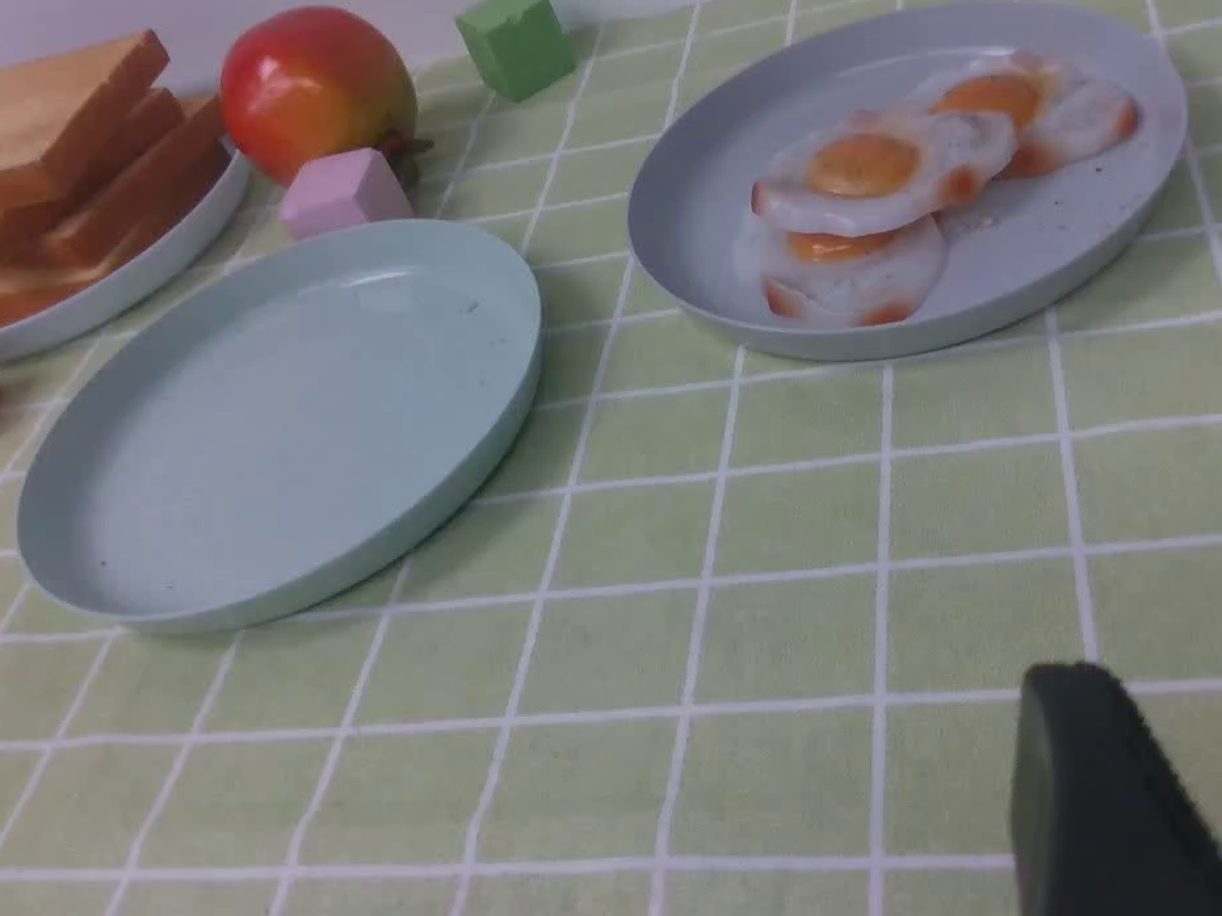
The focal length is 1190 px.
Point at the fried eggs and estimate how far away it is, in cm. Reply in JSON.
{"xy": [874, 183], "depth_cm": 38.3}
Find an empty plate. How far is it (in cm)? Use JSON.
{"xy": [277, 432], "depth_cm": 41.8}
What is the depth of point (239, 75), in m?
0.48
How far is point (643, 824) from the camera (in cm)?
27.2
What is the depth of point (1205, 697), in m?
0.25
